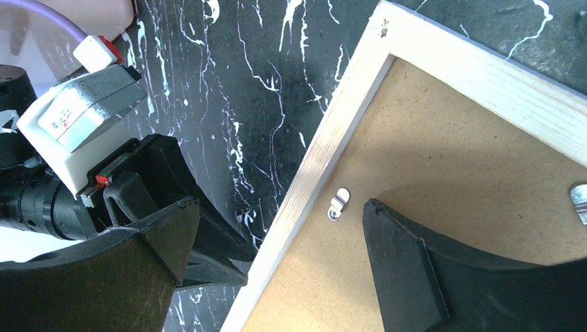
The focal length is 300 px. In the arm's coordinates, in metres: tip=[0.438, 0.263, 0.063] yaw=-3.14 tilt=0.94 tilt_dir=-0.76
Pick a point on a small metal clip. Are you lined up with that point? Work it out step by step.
Small metal clip: at (339, 200)
Going straight down, the gripper lands at: (315, 190)
Offset right in the picture ≈ 0.012 m
Offset up in the picture ≈ -0.005 m
Picture right, in the arm's axes = (cos(yaw), sin(yaw)) = (cos(-3.14), sin(-3.14)) = (-1.000, -0.002)
Picture up, in the arm's axes = (-sin(yaw), cos(yaw)) = (0.002, -1.000)
Move = offset right * picture right + offset up * picture up = 0.012 * (-1.000, -0.002) + (-0.005) * (0.002, -1.000) = (-0.012, 0.005) m
Target = tip + move = (0.438, 0.263) + (-0.012, 0.005) = (0.426, 0.268) m
Distance to move = sqrt((-0.012)^2 + 0.005^2) = 0.013 m
Lined up (within 0.02 m)? 0.013 < 0.02, so yes
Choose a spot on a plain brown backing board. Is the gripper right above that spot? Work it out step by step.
Plain brown backing board: at (437, 158)
Going straight down, the gripper lands at: (315, 190)
Offset right in the picture ≈ 0.060 m
Offset up in the picture ≈ 0.028 m
Picture right, in the arm's axes = (cos(yaw), sin(yaw)) = (cos(-3.14), sin(-3.14)) = (-1.000, -0.002)
Picture up, in the arm's axes = (-sin(yaw), cos(yaw)) = (0.002, -1.000)
Move = offset right * picture right + offset up * picture up = 0.060 * (-1.000, -0.002) + 0.028 * (0.002, -1.000) = (-0.060, -0.028) m
Target = tip + move = (0.438, 0.263) + (-0.060, -0.028) = (0.378, 0.235) m
Distance to move = sqrt((-0.060)^2 + (-0.028)^2) = 0.066 m
Lined up (within 0.02 m)? 0.066 >= 0.02, so no
